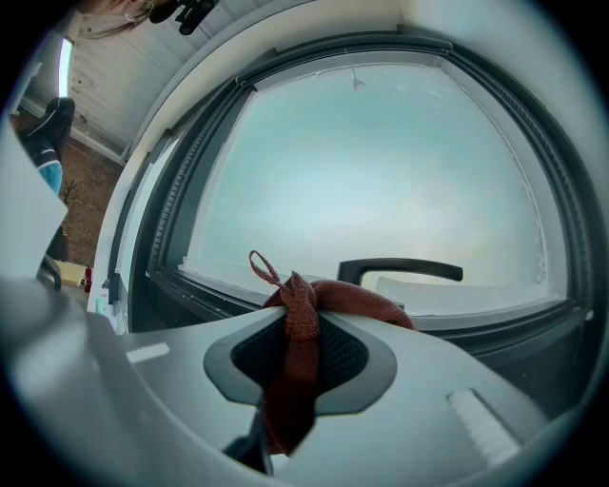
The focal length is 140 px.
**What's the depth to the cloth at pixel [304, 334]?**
8.3 centimeters

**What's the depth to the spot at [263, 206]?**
25.0 centimeters

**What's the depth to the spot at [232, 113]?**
37.9 centimeters

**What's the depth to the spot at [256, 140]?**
32.3 centimeters

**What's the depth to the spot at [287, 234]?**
21.7 centimeters

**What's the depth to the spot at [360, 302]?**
8.9 centimeters

